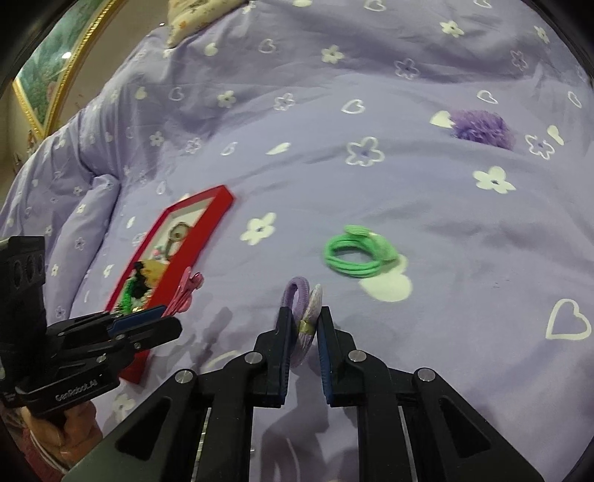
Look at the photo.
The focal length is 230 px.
[request] So how far away from us is point (427, 200) in this picture?
[reply] 0.168 m
[request] So how far away from us is point (309, 172) in this picture?
[reply] 0.258 m
[request] So how far away from us is point (464, 355) in this picture?
[reply] 0.095 m
[request] So how far away from us is point (309, 182) in this picture?
[reply] 0.249 m
[request] So how far away from us is point (470, 194) in this picture?
[reply] 0.151 m
[request] So how far away from us is point (486, 340) in this picture?
[reply] 0.092 m
[request] How far back from the lens is point (478, 335)?
[reply] 0.097 m
